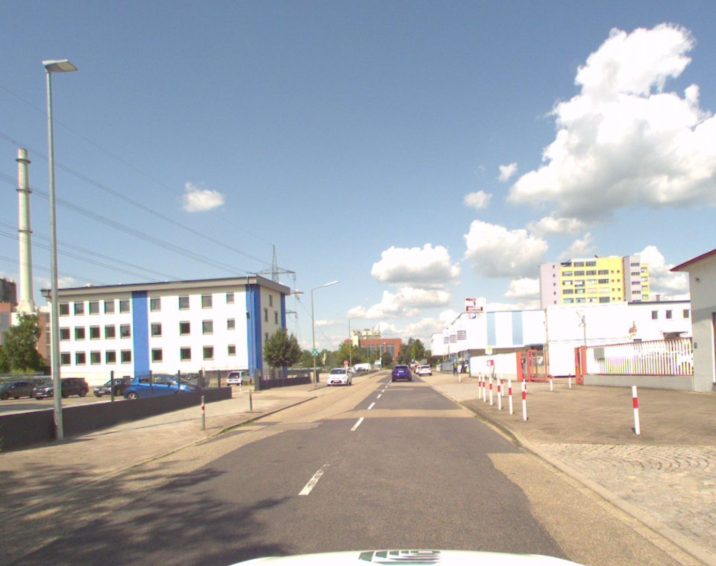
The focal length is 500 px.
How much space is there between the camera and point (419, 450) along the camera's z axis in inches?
359

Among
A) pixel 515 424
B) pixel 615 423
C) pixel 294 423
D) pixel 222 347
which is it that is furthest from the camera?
pixel 222 347

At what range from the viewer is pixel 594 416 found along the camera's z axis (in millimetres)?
12013

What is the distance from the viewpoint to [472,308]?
142 ft

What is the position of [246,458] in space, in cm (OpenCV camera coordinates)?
(-204, 321, 904)

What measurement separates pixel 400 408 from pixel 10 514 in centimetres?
1392

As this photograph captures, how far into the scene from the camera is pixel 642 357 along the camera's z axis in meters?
20.2

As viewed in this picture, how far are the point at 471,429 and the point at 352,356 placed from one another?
6711 centimetres

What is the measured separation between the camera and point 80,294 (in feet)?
208

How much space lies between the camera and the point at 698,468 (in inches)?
245

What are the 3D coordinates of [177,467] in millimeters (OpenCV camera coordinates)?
(-3189, 3227, 8733)

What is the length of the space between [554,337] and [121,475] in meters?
36.1

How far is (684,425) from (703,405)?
15.5 ft

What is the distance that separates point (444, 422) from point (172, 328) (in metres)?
53.3

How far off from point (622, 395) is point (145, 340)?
5604cm

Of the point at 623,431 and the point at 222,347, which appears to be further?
the point at 222,347

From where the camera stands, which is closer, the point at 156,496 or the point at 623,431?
the point at 156,496

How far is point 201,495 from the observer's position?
6337 mm

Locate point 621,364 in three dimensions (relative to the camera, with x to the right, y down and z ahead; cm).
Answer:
(1200, 358, 2164)

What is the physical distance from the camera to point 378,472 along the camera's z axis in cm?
719

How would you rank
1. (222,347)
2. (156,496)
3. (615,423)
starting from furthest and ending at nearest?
(222,347), (615,423), (156,496)

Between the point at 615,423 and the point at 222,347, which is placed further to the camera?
the point at 222,347

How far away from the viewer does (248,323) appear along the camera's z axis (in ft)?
195
